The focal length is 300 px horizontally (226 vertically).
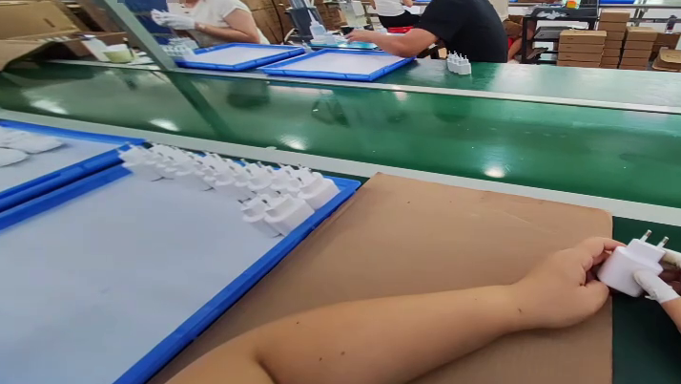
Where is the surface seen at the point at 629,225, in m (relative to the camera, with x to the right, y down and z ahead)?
(0.352, 0.077, 0.297)

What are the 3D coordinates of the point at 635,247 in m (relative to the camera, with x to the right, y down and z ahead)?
(0.275, 0.089, 0.229)

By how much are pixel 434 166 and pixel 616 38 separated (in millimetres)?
2173

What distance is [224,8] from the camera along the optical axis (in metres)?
1.66

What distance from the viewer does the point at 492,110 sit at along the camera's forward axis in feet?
3.99

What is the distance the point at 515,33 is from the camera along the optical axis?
2.21 meters

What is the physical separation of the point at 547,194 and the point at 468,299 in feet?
0.76

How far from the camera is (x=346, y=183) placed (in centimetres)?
51.6

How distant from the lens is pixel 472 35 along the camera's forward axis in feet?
2.83

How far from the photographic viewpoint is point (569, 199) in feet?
1.19

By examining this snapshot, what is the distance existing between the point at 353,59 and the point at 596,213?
1.20 m

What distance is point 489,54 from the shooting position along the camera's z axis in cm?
89.9

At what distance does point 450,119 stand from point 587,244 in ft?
4.43

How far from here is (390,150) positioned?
2.06 meters

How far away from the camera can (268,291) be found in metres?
0.45

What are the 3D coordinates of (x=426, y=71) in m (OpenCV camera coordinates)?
(0.253, -0.565, 1.010)
